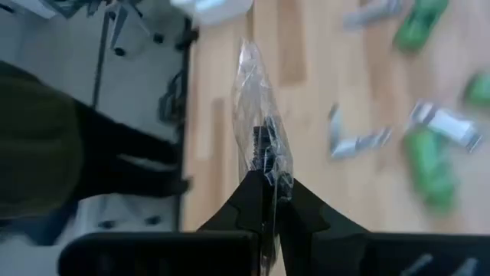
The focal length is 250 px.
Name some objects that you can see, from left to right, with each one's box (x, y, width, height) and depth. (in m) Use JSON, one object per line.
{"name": "silver metal bracket", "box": [328, 104, 63, 55], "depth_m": 0.361}
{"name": "silver metal bracket", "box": [344, 0, 59, 28], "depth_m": 0.378}
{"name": "green toy car", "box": [394, 0, 55, 52], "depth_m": 0.327}
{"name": "green toy car", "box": [403, 127, 53, 86], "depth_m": 0.288}
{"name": "silver metal bracket", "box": [410, 100, 72, 53], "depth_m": 0.298}

